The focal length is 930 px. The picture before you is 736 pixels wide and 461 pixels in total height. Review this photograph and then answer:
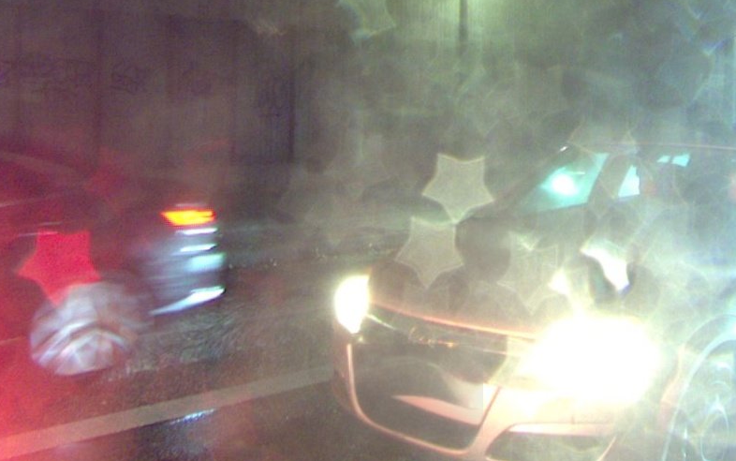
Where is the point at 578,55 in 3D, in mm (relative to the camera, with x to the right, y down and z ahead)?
(4312, -3446, 18885)

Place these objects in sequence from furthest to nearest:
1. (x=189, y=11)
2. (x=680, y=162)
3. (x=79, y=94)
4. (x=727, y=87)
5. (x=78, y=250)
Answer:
(x=727, y=87) > (x=189, y=11) > (x=79, y=94) > (x=680, y=162) > (x=78, y=250)

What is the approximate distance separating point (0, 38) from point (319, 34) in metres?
4.96

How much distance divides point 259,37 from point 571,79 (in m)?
7.92

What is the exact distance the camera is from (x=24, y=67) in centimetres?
1108

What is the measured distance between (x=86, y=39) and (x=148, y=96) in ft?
3.72

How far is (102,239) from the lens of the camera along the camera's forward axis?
5147mm

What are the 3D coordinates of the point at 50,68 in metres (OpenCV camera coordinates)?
(-3.94, -1.91, 11.28)

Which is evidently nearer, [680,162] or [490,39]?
[680,162]

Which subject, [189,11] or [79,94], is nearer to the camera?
[79,94]

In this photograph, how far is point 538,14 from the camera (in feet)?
58.8

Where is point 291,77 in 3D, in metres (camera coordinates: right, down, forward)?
(-1.15, -2.23, 13.89)

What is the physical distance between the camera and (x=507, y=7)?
17.2 m

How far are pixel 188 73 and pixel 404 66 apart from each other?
4.23 meters

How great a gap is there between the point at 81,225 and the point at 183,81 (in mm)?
7844

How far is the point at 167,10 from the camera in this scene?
12.3 metres

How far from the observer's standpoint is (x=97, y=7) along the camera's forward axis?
1163 cm

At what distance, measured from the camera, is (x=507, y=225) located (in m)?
4.55

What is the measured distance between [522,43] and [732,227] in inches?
547

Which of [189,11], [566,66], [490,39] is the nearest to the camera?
[189,11]

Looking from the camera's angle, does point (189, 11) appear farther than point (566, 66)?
No

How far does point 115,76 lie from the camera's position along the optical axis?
11836mm

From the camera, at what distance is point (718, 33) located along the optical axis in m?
22.9
